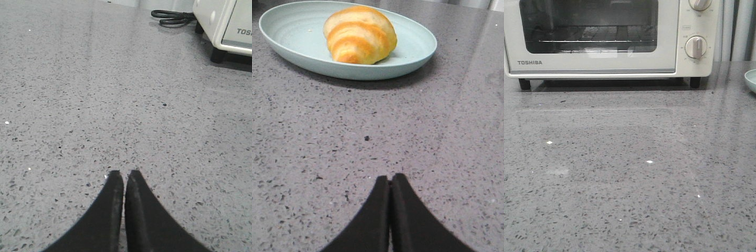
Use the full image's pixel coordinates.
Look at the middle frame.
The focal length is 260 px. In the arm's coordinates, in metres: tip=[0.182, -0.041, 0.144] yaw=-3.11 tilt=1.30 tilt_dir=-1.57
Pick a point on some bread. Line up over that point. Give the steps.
Bread: pixel (359, 35)
Spot straight below the gripper: (385, 241)
Offset right in the image ≈ -0.032 m
Offset up in the image ≈ 0.199 m
Image right, in the arm's axes = (cos(yaw), sin(yaw)) = (cos(-3.11), sin(-3.11)) = (-1.000, -0.032)
Image up, in the arm's axes = (-sin(yaw), cos(yaw)) = (0.032, -1.000)
Move = offset right · image right + offset up · image up = -0.032 · (-1.000, -0.032) + 0.199 · (0.032, -1.000) = (0.038, -0.198) m
New position = tip + move = (0.182, -0.041) + (0.038, -0.198) = (0.220, -0.239) m
Length of the move = √(0.038² + (-0.198)²) = 0.202 m
Lined up already (within 0.02 m)? 0.202 ≥ 0.02, so no
